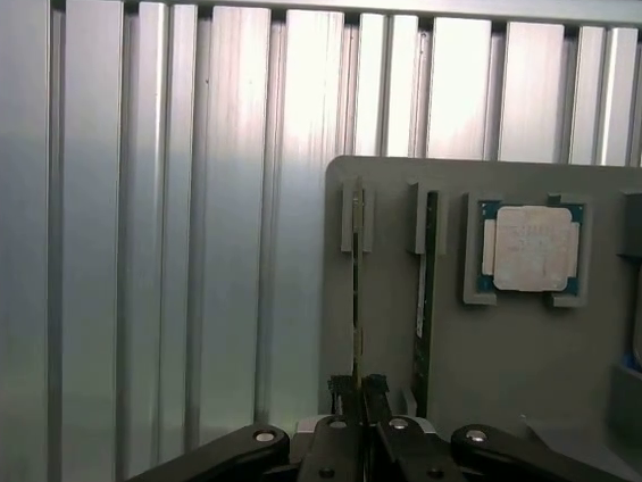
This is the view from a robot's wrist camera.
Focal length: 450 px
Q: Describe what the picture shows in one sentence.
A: A black robot gripper points at a grey fixture holding a computer processor and two thin upright boards, in front of a ribbed silvery metal wall.
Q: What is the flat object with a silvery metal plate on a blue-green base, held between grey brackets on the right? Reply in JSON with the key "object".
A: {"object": "processor"}
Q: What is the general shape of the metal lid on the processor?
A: It is roughly square with rounded corners.
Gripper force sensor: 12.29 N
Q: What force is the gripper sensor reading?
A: The gripper force sensor reads 12.29 N.
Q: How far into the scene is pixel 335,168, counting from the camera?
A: 24.1 cm
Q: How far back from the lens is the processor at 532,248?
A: 22.4 cm
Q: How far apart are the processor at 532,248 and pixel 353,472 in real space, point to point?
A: 17.8 cm
